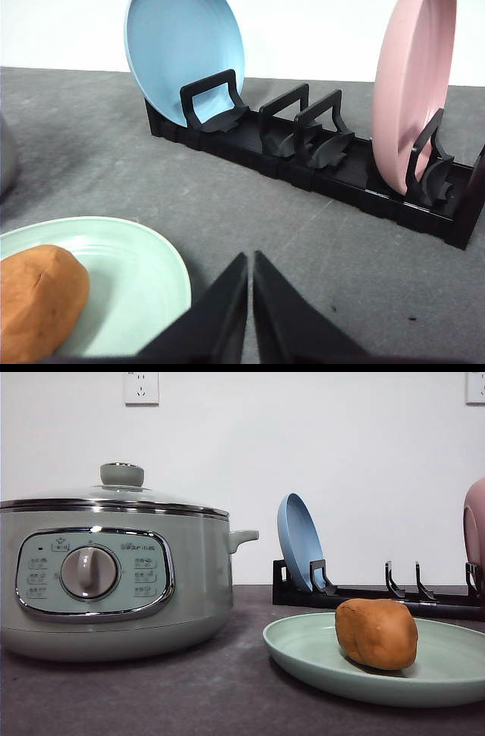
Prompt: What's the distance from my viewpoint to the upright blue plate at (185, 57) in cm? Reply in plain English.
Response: From the lens, the upright blue plate at (185, 57) is about 47.3 cm away.

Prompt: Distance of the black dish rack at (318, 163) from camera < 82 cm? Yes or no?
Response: Yes

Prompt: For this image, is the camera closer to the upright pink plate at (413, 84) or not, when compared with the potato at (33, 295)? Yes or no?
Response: No

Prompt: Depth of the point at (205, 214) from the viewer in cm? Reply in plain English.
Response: The point at (205, 214) is at a depth of 33.7 cm.

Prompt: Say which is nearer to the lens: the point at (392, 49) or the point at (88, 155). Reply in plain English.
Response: Looking at the point at (392, 49) and the point at (88, 155), what sits nearer the lens is the point at (392, 49).

